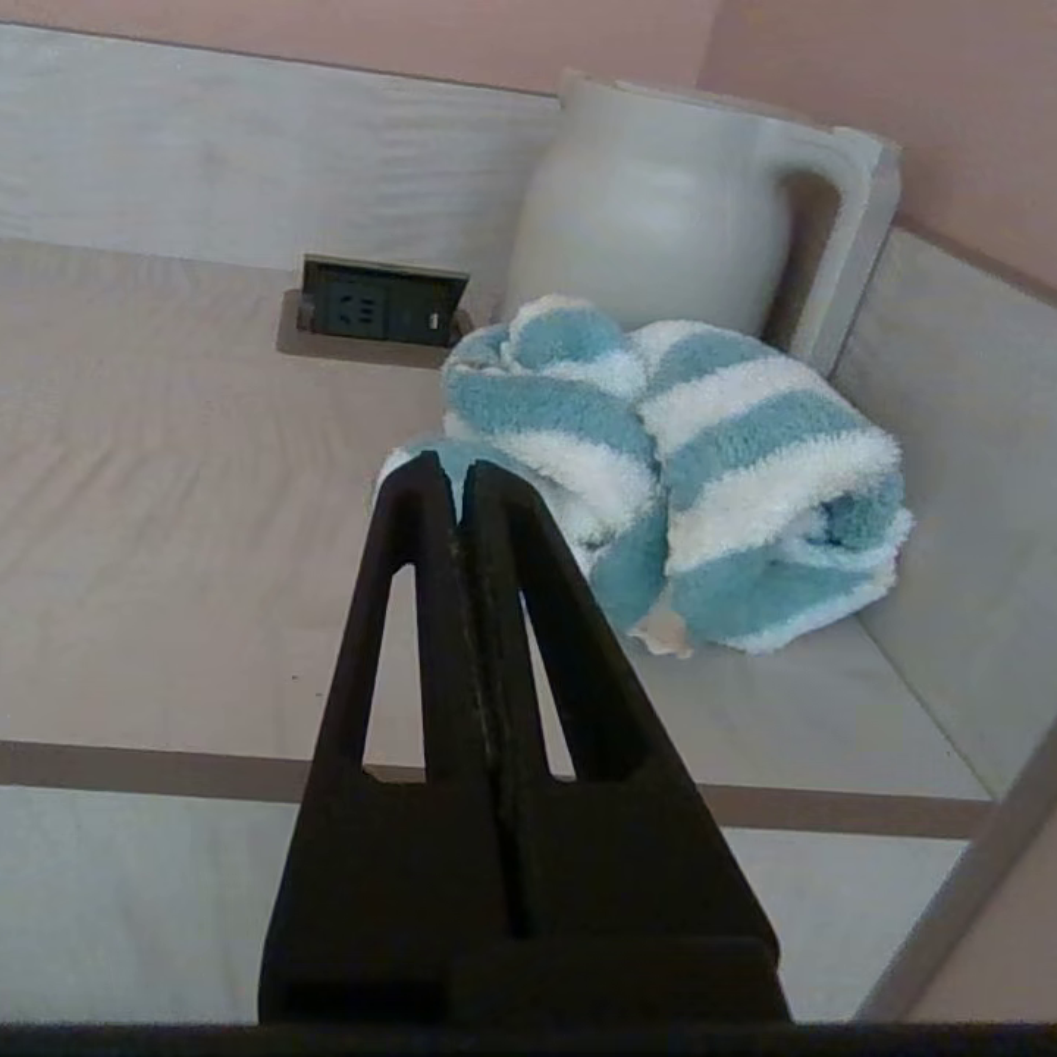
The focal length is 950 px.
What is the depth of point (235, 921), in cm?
35.7
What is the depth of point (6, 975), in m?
0.367
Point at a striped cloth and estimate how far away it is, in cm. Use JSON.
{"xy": [695, 485], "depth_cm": 35.3}
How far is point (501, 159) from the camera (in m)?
0.729
